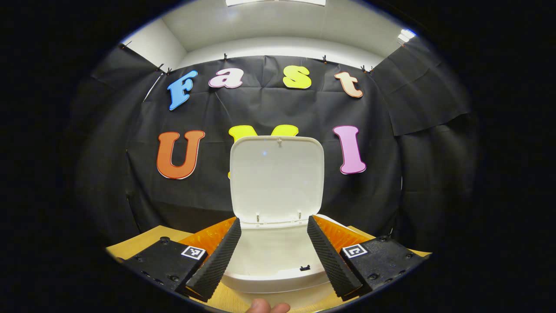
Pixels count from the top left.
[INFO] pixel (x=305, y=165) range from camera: 11.3 inches.
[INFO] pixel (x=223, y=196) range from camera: 24.1 inches.
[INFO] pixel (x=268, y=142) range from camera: 10.8 inches.
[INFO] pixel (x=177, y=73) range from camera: 26.9 inches.
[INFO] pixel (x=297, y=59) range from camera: 32.4 inches.
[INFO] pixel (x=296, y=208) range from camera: 11.2 inches.
